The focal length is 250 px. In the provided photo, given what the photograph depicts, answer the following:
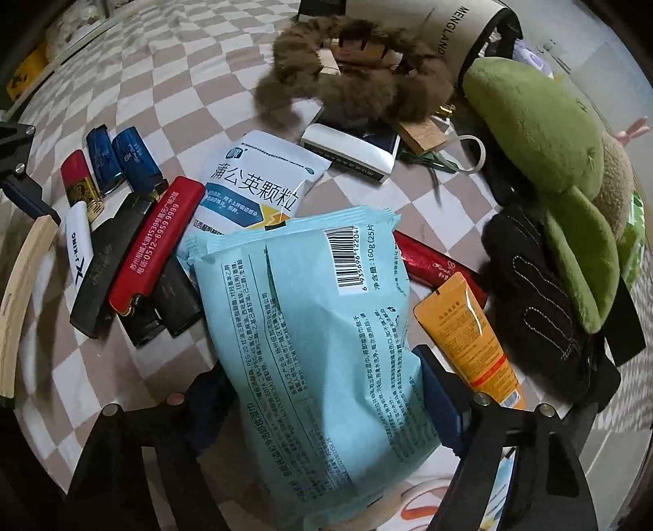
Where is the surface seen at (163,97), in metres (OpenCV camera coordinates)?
(-0.141, -0.157, 0.136)

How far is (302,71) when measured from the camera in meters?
0.107

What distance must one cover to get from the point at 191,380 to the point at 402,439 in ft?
0.333

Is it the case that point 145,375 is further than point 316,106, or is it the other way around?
point 316,106

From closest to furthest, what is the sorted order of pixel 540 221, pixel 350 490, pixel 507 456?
pixel 350 490, pixel 507 456, pixel 540 221

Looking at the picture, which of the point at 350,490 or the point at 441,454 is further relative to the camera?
the point at 441,454

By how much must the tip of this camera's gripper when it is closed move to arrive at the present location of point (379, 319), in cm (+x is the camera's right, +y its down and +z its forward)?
(1.8, -2.3, -3.8)

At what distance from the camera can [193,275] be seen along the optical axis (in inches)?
4.53

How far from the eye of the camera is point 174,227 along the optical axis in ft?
0.350

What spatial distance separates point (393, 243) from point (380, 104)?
8.2cm

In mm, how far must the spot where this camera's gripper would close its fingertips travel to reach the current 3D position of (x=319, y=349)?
46

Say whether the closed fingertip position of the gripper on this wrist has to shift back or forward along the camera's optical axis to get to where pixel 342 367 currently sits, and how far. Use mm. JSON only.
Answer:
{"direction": "back", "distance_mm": 43}

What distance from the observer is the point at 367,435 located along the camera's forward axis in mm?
86

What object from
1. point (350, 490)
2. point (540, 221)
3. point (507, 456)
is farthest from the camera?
point (540, 221)

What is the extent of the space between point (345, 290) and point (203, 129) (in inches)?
6.04

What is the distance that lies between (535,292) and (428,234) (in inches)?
3.22

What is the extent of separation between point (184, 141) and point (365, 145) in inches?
4.85

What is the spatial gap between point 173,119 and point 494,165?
271mm

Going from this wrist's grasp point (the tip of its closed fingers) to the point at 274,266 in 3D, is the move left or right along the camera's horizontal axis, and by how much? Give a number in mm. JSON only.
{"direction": "left", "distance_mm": 21}

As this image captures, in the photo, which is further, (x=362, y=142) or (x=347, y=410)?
(x=362, y=142)

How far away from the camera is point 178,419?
0.061m

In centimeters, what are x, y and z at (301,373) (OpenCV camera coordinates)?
(-1.0, 3.2, 8.5)

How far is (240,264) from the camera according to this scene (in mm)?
92

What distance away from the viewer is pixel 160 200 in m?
0.108

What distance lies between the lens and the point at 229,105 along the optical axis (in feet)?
0.484

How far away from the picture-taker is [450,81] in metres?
0.134

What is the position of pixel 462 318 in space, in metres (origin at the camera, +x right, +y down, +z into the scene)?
(0.074, 0.021, 0.126)
